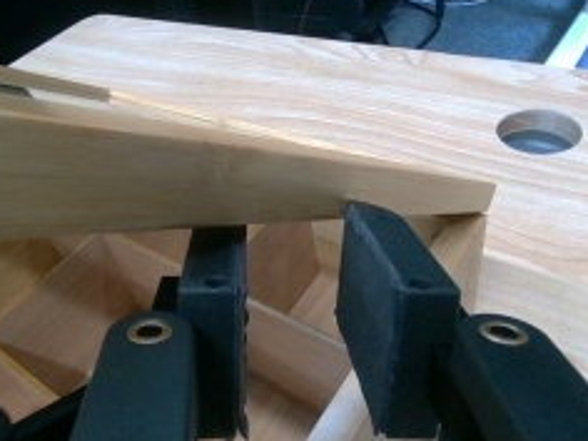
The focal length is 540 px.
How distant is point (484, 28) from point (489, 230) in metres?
1.633

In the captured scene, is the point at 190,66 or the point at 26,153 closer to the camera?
the point at 26,153

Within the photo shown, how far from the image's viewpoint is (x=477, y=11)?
1842 millimetres

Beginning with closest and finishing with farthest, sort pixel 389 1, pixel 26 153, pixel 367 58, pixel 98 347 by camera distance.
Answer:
pixel 26 153 < pixel 98 347 < pixel 367 58 < pixel 389 1

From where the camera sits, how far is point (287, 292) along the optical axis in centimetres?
27.8

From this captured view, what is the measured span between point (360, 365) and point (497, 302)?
0.685 feet

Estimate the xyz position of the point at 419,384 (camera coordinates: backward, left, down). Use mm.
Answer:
(-79, -18, 23)

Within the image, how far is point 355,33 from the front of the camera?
5.608 ft

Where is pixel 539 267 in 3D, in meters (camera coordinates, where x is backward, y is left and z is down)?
(-0.290, -0.125, 0.024)

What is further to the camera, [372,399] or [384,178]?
[384,178]

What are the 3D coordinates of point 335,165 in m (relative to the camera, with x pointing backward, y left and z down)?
(-0.108, -0.008, -0.011)

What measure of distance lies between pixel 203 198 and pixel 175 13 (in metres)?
1.595

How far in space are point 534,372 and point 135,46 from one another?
590 millimetres

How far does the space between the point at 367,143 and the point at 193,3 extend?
4.607 ft

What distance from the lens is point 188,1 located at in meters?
1.576

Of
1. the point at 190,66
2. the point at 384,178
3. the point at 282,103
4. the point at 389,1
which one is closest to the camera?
the point at 384,178

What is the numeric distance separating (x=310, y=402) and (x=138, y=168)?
0.620 feet

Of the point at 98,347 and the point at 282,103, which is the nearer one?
the point at 98,347

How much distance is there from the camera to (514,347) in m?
0.069

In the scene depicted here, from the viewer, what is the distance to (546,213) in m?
0.317

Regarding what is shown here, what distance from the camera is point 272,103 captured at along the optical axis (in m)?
0.448

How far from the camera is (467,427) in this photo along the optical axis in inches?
2.72

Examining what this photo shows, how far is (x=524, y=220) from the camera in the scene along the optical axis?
31.6 centimetres
